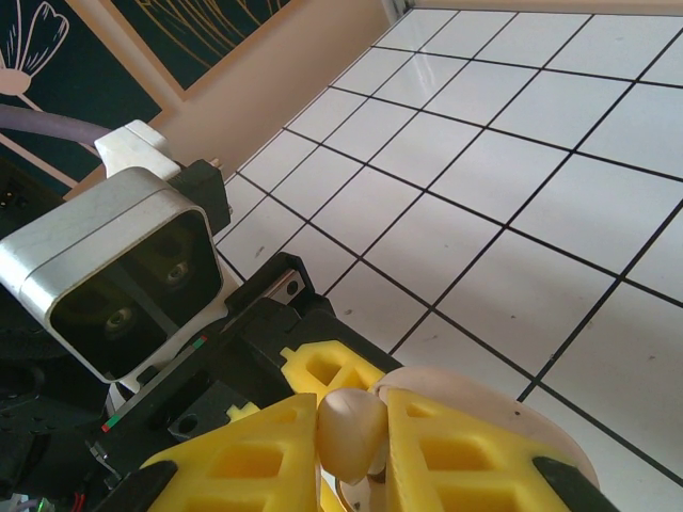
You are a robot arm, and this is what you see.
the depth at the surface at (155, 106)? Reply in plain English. 602 millimeters or so.
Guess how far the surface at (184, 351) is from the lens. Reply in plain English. Maybe 142 millimeters.
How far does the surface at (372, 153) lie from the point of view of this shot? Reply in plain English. About 519 millimeters from the camera.
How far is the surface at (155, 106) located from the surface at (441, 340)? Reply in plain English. Just about 522 millimeters.
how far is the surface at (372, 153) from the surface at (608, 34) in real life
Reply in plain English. That's roughly 285 millimeters.
